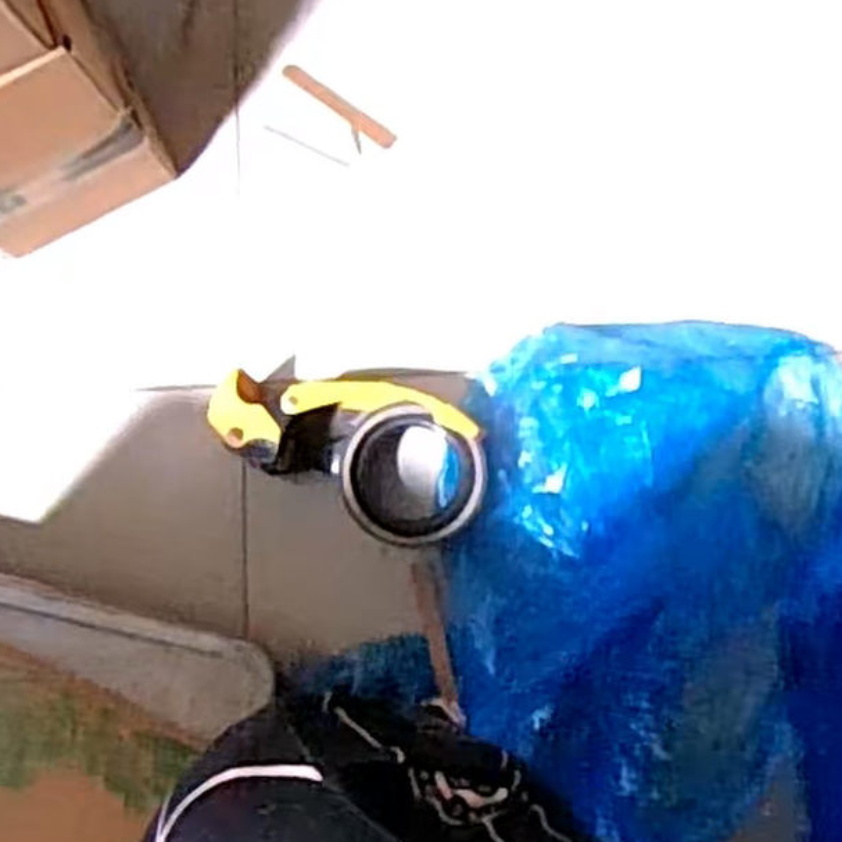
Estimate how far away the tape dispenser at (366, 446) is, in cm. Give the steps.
Edges: (227, 374), (474, 518)
True span ≈ 17.6 cm
Span in the image = sqrt((474 - 227)^2 + (518 - 374)^2) = 286 px
Focal length ≈ 1080 px
Distance from the camera = focal length * true span / span in the image = 1080 * 17.6 / 286 = 66.5 cm
